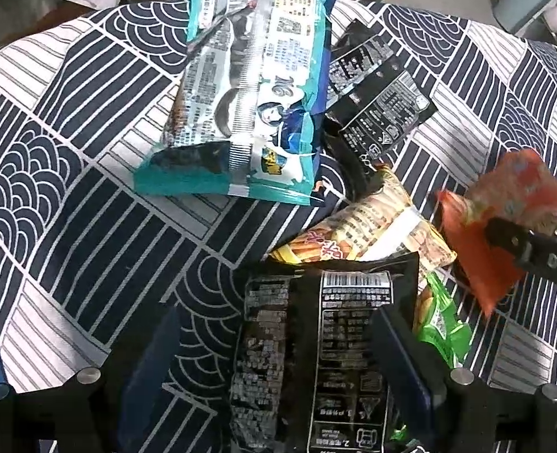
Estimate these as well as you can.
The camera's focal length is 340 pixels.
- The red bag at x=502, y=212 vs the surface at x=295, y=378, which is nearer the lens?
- The surface at x=295, y=378
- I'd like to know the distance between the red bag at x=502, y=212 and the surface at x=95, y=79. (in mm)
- Approx. 282 mm
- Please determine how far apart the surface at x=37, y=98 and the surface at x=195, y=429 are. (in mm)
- Approx. 217 mm
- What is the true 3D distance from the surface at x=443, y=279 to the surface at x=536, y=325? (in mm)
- Approx. 117 mm
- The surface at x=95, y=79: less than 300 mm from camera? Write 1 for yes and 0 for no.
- 1
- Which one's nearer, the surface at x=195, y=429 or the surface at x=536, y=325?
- The surface at x=195, y=429
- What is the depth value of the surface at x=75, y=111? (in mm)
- Approx. 162 mm
